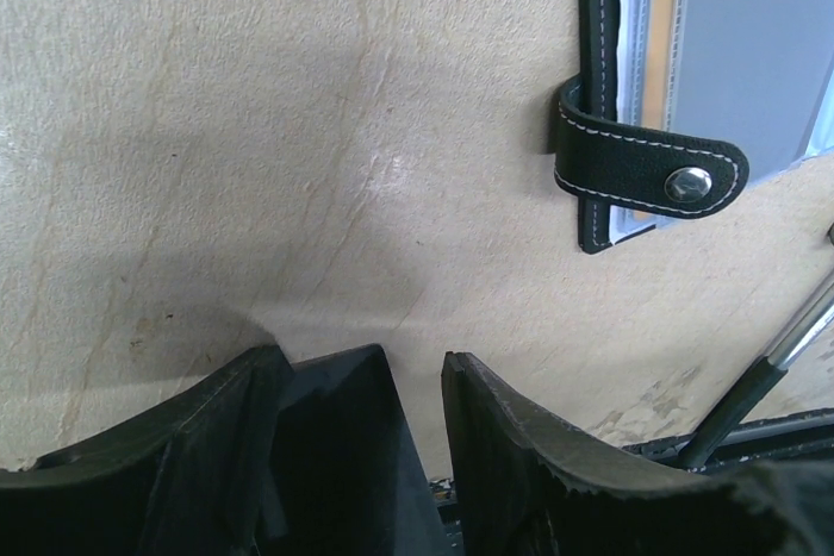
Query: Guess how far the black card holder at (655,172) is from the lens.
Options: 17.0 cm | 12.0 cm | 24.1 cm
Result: 12.0 cm
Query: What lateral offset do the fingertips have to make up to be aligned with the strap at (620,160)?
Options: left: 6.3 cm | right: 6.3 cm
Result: right: 6.3 cm
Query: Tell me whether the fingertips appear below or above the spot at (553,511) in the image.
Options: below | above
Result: above
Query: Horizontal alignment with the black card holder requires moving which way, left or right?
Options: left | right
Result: right
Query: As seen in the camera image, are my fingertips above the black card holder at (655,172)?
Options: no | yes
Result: no
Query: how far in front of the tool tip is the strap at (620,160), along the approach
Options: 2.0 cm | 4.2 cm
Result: 2.0 cm
